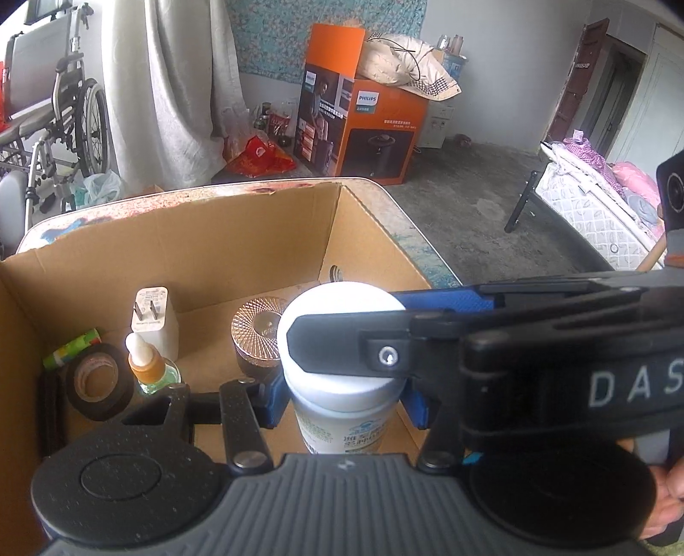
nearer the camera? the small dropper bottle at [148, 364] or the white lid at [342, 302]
the white lid
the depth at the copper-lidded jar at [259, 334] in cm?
22.4 cm
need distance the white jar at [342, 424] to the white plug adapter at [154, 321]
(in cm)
17.3 cm
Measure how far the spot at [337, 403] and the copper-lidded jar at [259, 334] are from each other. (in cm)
13.7 cm
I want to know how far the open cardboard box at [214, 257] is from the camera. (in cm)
25.3 cm
